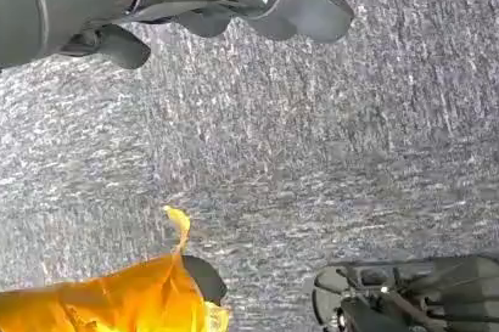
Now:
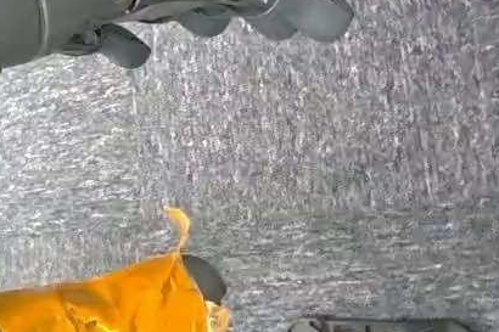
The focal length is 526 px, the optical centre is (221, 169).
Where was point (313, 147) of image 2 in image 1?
[325, 94]
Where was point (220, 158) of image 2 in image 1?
[231, 115]
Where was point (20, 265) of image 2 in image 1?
[41, 241]
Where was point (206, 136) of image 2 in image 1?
[215, 94]
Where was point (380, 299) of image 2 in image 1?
[405, 241]
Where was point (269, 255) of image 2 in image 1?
[290, 208]
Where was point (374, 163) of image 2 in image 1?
[389, 104]
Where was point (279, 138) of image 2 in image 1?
[289, 87]
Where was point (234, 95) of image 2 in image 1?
[240, 49]
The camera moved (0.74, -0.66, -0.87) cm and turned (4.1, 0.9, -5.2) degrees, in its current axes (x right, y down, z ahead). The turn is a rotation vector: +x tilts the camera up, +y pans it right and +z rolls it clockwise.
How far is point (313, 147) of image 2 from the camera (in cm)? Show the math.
Same point in image 1: (325, 94)
Lens distortion: small
Without the rotation = (325, 94) rotated by (-4.1, -0.9, 5.2) degrees = (320, 141)
Parallax in x = 320 - 313 = 7 px, too small to triangulate
Estimated depth: about 61.8 cm
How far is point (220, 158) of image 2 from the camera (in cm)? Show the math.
Same point in image 1: (231, 115)
Lens distortion: small
Without the rotation = (231, 115) rotated by (-4.1, -0.9, 5.2) degrees = (226, 154)
Parallax in x = 226 - 220 = 6 px, too small to triangulate
Estimated depth: about 68.4 cm
